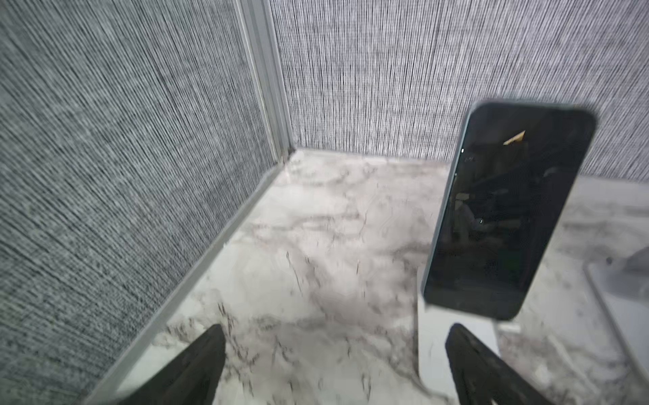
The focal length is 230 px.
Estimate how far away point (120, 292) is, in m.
0.258
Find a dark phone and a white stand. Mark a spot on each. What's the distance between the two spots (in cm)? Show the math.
Dark phone: at (524, 145), depth ≈ 14.0 cm
White stand: at (436, 318), depth ≈ 20.7 cm
Difference across the image ≈ 13.3 cm
Depth difference = 20.7 − 14.0 = 6.7 cm
Distance = √(difference across the image² + depth difference²) = √(13.3² + 6.7²) = 14.9 cm
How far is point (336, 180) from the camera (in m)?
0.379
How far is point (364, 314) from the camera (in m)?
0.220
